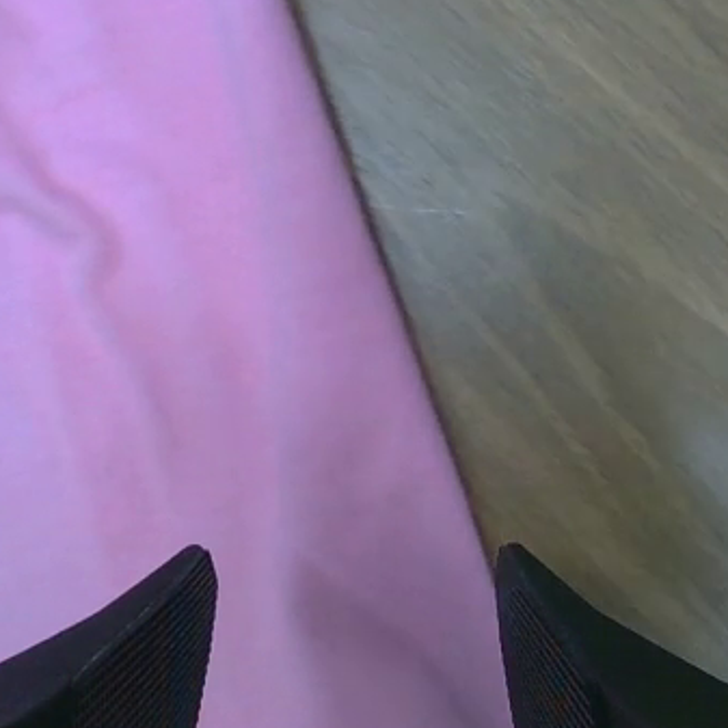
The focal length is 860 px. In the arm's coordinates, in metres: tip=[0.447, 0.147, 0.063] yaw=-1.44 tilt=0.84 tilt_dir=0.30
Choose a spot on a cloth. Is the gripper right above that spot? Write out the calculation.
Cloth: at (44, 320)
Spot straight below the gripper: (391, 536)
Offset right in the picture ~ -0.083 m
Offset up in the picture ~ 0.049 m
Picture right, in the arm's axes = (cos(yaw), sin(yaw)) = (cos(-1.44), sin(-1.44)) = (0.130, -0.991)
Picture up, in the arm's axes = (-sin(yaw), cos(yaw)) = (0.991, 0.130)
Move = offset right * picture right + offset up * picture up = -0.083 * (0.130, -0.991) + 0.049 * (0.991, 0.130) = (0.038, 0.089) m
New position = tip + move = (0.447, 0.147) + (0.038, 0.089) = (0.485, 0.236) m
Distance to move = sqrt(0.038**2 + 0.089**2) = 0.097 m
Lined up (within 0.02 m)? 0.097 >= 0.02, so no
